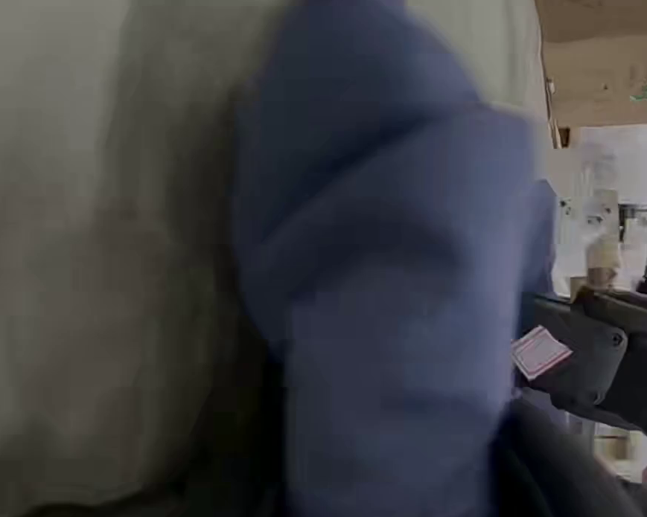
- viewer distance to pixel (584, 100) (inches): 34.5
- depth at pixel (579, 43) (inches): 25.6
- farther object (pixel (571, 325) | pixel (575, 232)): pixel (575, 232)
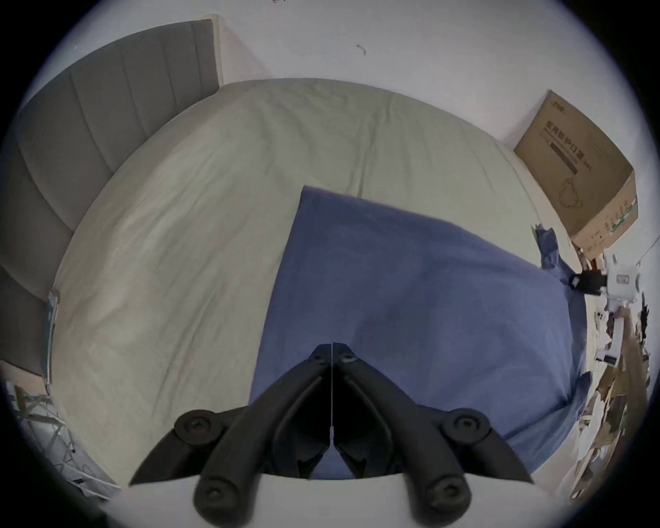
- viewer distance to pixel (461, 163) (inches): 12.7
- depth at pixel (286, 343) (inches): 5.6
- farther object (pixel (197, 267) | pixel (465, 196)): pixel (465, 196)
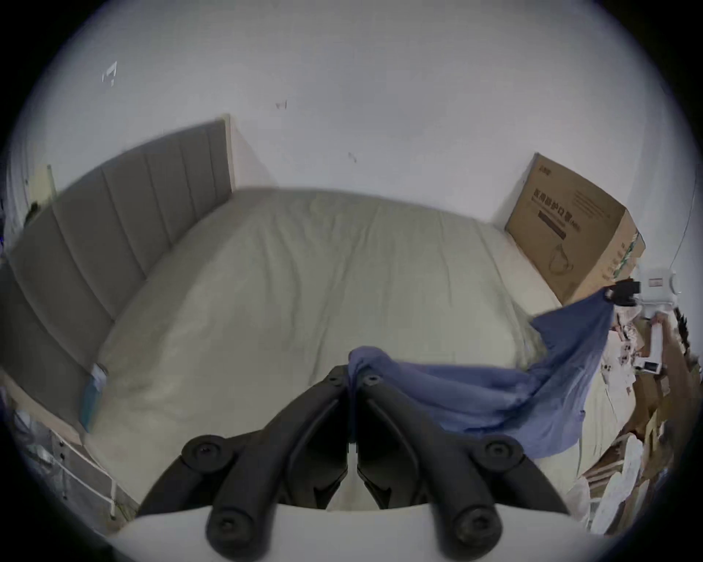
- viewer distance to pixel (280, 348) (inches): 13.7
- depth at pixel (424, 277) (inches): 21.2
- farther object (pixel (217, 207) | pixel (422, 183)): pixel (422, 183)
